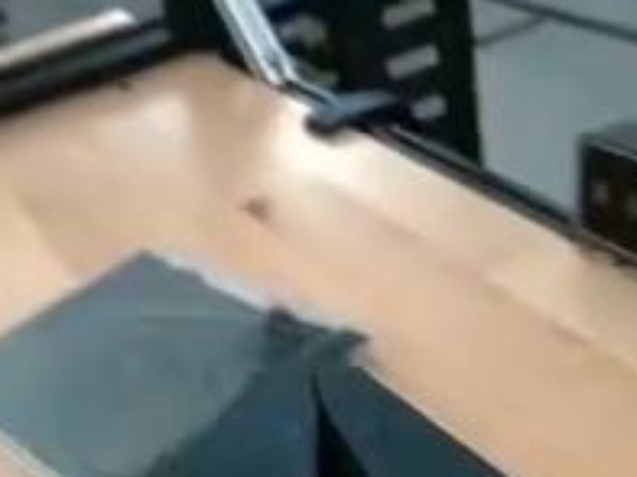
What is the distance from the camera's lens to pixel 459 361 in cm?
40.1

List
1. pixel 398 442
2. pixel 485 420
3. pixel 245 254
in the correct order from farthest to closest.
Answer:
pixel 245 254 > pixel 485 420 > pixel 398 442

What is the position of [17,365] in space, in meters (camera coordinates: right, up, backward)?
(-0.128, -0.054, -0.437)

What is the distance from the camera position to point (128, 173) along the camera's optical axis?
0.600m

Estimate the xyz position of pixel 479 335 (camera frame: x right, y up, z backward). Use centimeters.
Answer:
(6.0, -3.7, -41.3)

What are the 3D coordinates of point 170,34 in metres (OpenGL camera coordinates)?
(-0.109, 0.150, -0.759)

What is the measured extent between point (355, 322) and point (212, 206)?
14.3cm

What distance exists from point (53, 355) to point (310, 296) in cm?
11.2

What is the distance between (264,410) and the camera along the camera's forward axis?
9.4cm

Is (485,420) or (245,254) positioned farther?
(245,254)

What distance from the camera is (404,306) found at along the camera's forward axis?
439 millimetres

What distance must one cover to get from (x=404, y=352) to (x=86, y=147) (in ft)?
1.024

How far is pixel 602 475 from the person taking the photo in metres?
0.340

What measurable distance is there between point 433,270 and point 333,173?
118 mm

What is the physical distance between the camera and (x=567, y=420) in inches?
14.31

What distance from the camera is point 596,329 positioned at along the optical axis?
1.334ft

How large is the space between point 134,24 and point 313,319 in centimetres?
43.1

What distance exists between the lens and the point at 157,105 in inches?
27.16

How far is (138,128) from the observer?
2.166 feet

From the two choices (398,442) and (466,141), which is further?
(466,141)

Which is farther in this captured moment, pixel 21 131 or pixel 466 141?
pixel 466 141

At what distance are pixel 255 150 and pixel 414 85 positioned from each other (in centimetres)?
28.5

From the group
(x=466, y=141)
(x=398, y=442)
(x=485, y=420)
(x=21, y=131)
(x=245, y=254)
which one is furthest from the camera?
(x=466, y=141)
